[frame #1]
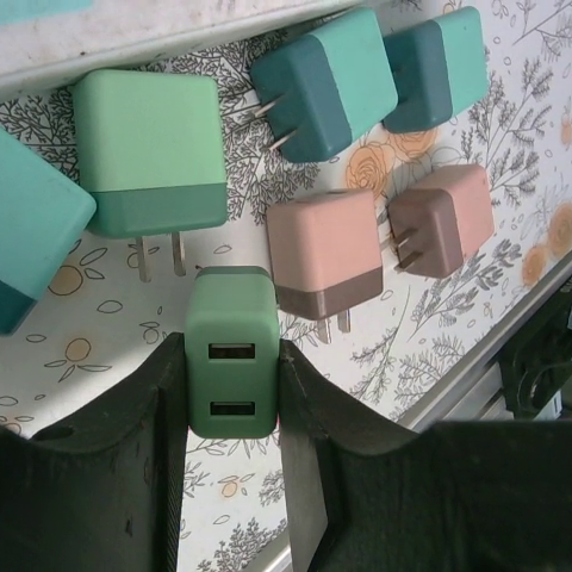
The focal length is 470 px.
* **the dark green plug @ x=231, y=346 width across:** 24 millimetres
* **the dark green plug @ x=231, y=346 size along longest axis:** 51 millimetres
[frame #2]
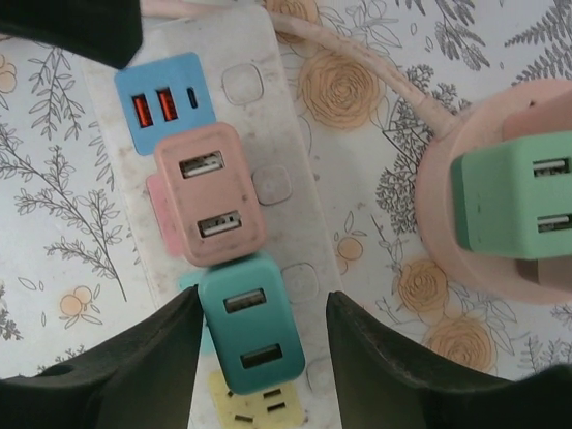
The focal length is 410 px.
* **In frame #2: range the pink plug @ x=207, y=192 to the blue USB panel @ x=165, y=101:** 65 millimetres
